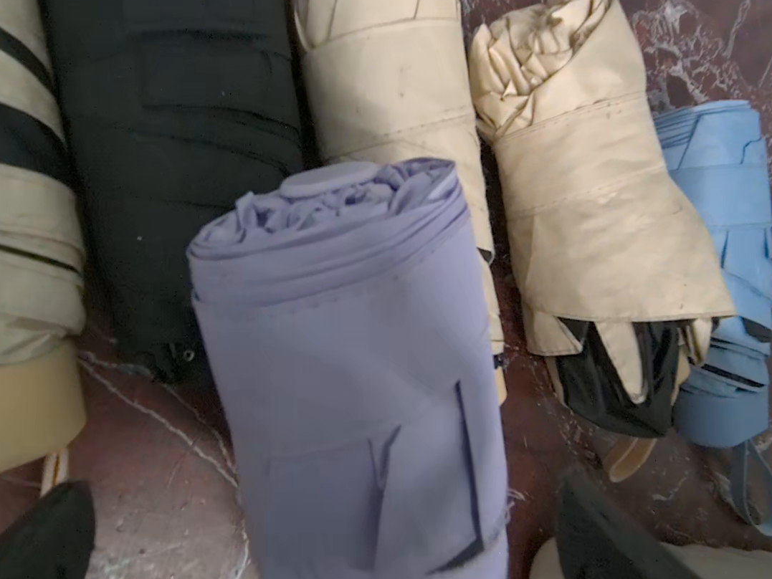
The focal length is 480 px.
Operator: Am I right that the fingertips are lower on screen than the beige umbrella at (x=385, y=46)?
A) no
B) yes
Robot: B)
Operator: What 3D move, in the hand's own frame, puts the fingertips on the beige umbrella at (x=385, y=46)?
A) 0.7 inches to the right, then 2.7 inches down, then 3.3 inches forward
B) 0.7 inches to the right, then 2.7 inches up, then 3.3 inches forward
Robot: B)
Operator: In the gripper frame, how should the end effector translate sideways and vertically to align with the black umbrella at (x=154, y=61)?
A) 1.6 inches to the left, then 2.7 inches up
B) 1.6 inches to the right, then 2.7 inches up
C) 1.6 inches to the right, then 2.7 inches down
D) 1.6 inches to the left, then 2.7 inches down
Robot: A)
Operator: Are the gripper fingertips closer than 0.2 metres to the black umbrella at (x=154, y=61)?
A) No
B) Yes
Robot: B)
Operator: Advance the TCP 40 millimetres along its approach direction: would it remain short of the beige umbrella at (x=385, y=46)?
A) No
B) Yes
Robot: B)
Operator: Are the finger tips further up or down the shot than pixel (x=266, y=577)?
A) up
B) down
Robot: A)
